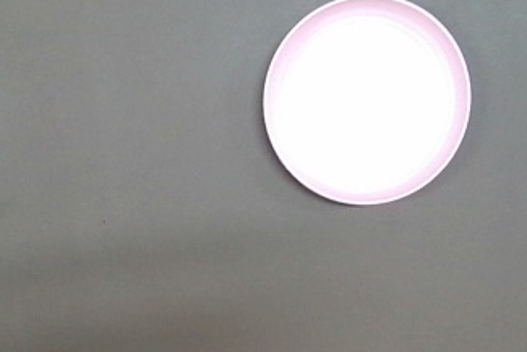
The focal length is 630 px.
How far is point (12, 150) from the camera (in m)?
0.635
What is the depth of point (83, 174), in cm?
63.7
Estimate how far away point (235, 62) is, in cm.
61.3
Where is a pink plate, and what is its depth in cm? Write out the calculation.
Pixel: (367, 81)
Edges: (265, 99), (469, 99)
Size in pixels = 469 - 265 = 204 px
Actual size ~ 19.3 cm
Depth = focal length * actual size / size in pixels = 630 * 19.3 / 204 = 59.6 cm
